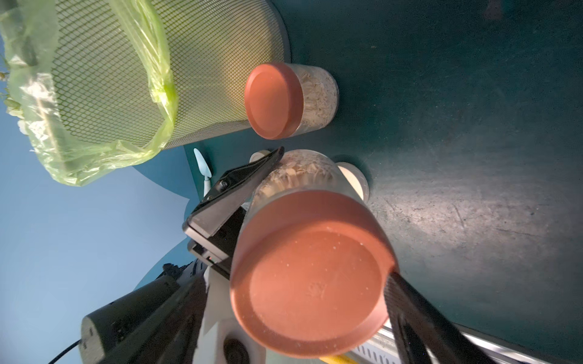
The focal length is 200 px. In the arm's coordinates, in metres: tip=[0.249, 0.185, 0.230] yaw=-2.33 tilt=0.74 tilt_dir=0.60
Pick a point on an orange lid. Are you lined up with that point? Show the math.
Orange lid: pixel (311, 277)
Going straight down, the gripper lands at: (293, 286)
Error right in the image ≈ 0.007 m
Error up in the image ≈ 0.005 m
Image right, in the arm's axes = (cos(yaw), sin(yaw)) = (cos(-2.33), sin(-2.33)) = (-0.688, -0.725)
Image up, in the arm's axes = (-sin(yaw), cos(yaw)) = (0.725, -0.688)
Move = error right × image right + error up × image up = 0.007 × (-0.688, -0.725) + 0.005 × (0.725, -0.688) = (-0.001, -0.009) m
Goal = tip + move = (0.249, 0.185) + (-0.001, -0.009) = (0.248, 0.176) m
Length of the move = √((-0.001)² + (-0.009)²) = 0.009 m
Lined up (within 0.02 m)? 0.009 < 0.02, so yes
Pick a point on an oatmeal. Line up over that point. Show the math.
Oatmeal: pixel (296, 172)
Going straight down, the gripper lands at: (293, 286)
Error right in the image ≈ -0.029 m
Error up in the image ≈ 0.036 m
Image right, in the arm's axes = (cos(yaw), sin(yaw)) = (cos(-2.33), sin(-2.33)) = (-0.688, -0.725)
Image up, in the arm's axes = (-sin(yaw), cos(yaw)) = (0.725, -0.688)
Move = error right × image right + error up × image up = -0.029 × (-0.688, -0.725) + 0.036 × (0.725, -0.688) = (0.046, -0.004) m
Goal = tip + move = (0.249, 0.185) + (0.046, -0.004) = (0.295, 0.181) m
Length of the move = √(0.046² + (-0.004)²) = 0.046 m
Lined up before the move (within 0.02 m)? 0.046 ≥ 0.02, so no
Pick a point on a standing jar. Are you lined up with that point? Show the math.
Standing jar: pixel (315, 98)
Going straight down, the gripper lands at: (293, 286)
Error right in the image ≈ -0.103 m, after correcting for the viewing angle (in raw pixels, the point is right of the landing spot)
Error up in the image ≈ 0.077 m
Image right, in the arm's axes = (cos(yaw), sin(yaw)) = (cos(-2.33), sin(-2.33)) = (-0.688, -0.725)
Image up, in the arm's axes = (-sin(yaw), cos(yaw)) = (0.725, -0.688)
Move = error right × image right + error up × image up = -0.103 × (-0.688, -0.725) + 0.077 × (0.725, -0.688) = (0.127, 0.022) m
Goal = tip + move = (0.249, 0.185) + (0.127, 0.022) = (0.376, 0.207) m
Length of the move = √(0.127² + 0.022²) = 0.129 m
Lined up (within 0.02 m)? 0.129 ≥ 0.02, so no
